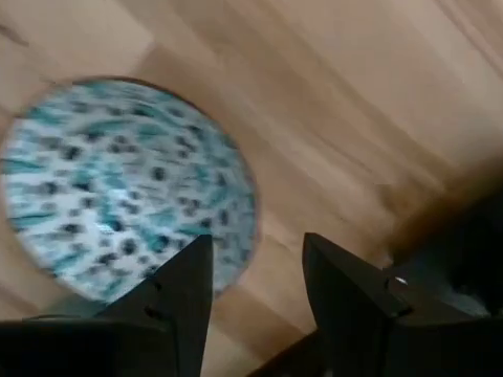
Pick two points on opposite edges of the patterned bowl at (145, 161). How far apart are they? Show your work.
True size: about 16.7 cm
Edge pixels: (4, 199), (249, 177)
Size in pixels = sqrt((249 - 4)^2 + (199 - 177)^2) = 246 px
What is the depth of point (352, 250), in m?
0.221
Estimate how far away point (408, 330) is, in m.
0.053
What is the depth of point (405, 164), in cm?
19.3
